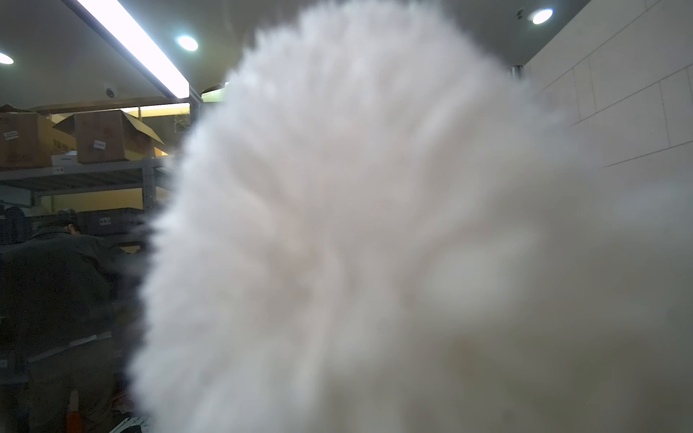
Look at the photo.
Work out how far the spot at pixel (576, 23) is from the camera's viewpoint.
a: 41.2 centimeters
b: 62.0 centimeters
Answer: b
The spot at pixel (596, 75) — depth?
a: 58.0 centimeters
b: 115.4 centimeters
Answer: a
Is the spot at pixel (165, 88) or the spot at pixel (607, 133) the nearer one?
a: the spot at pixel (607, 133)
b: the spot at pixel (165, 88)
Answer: a
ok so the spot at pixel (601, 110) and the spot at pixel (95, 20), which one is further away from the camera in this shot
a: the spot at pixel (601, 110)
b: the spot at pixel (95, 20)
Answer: a
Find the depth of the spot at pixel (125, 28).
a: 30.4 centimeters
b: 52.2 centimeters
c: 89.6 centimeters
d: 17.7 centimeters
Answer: b
